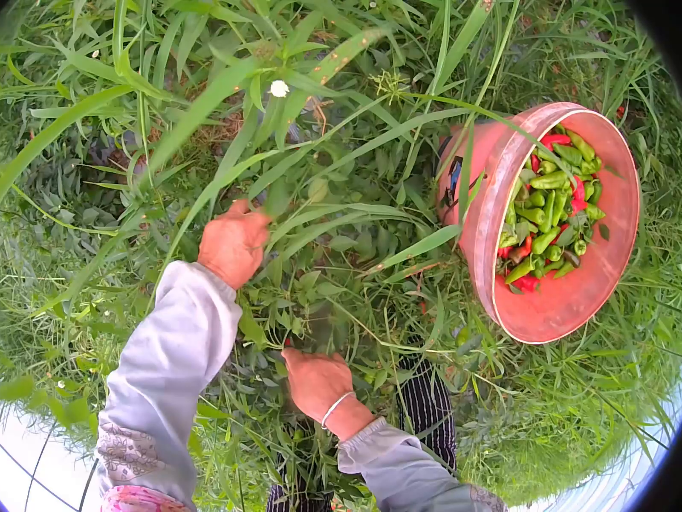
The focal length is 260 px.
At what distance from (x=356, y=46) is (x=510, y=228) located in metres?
0.33

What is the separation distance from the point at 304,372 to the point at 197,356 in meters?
0.13

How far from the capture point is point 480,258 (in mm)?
255

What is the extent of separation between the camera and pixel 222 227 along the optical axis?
260 mm

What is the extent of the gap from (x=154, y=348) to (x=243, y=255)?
0.455ft

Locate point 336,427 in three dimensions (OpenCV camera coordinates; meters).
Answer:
(0.000, 0.201, 0.260)

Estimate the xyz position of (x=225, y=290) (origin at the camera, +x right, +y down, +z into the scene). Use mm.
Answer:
(-120, 36, 251)

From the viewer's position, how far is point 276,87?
4.31 inches

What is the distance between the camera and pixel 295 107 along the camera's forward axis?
0.490 ft

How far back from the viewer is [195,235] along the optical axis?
0.31m

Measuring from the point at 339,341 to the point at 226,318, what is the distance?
0.726ft

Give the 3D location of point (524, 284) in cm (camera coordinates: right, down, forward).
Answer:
(30.8, 4.6, 35.7)

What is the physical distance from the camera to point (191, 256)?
291 mm

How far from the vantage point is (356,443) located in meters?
0.24

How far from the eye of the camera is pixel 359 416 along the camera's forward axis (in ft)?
0.87

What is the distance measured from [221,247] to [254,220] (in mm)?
45

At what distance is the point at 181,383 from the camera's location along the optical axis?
0.21m
